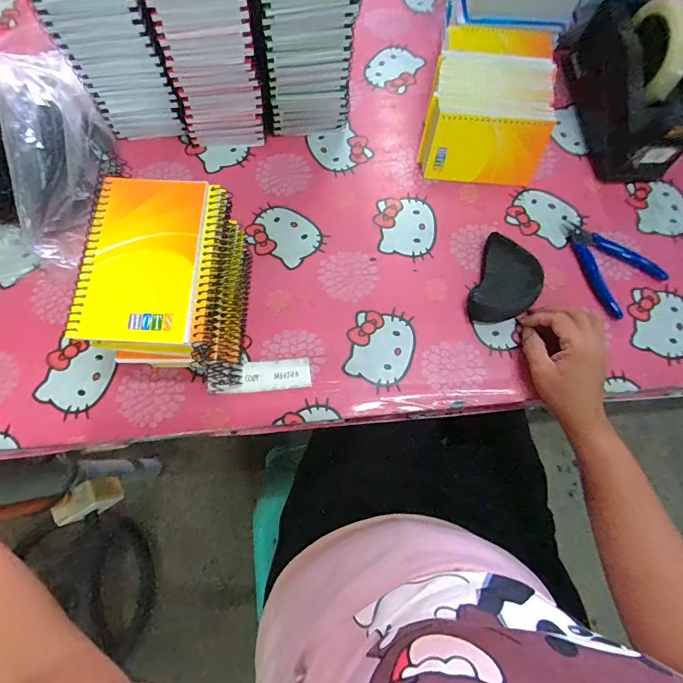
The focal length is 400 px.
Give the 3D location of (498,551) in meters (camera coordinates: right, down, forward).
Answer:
(0.151, 0.200, 0.412)

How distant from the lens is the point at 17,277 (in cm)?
43.5

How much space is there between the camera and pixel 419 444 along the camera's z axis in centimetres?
54.7

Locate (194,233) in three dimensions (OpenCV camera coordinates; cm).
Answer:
(-11.1, -8.2, 29.4)

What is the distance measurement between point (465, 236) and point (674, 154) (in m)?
0.253

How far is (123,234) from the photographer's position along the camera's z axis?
288mm

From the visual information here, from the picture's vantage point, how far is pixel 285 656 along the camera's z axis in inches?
14.32

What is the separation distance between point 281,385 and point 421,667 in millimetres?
258

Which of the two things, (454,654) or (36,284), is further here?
(36,284)

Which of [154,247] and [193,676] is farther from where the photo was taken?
[193,676]

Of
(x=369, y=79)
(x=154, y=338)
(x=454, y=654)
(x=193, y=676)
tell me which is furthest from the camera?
(x=193, y=676)

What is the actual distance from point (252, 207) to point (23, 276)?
0.269 meters

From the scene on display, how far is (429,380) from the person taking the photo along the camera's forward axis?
437 millimetres

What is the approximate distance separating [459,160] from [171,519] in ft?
3.867

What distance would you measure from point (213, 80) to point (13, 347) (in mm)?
357

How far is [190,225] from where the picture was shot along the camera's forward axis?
0.295m

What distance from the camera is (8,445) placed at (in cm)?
39.4

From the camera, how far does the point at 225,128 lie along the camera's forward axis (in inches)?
18.47

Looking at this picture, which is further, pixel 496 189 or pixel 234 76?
pixel 496 189

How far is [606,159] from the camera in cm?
51.1

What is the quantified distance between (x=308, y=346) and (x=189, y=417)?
143mm

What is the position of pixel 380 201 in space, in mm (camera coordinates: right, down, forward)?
(48, -174, 486)

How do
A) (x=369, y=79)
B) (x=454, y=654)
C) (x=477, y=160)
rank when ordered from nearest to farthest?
1. (x=454, y=654)
2. (x=477, y=160)
3. (x=369, y=79)
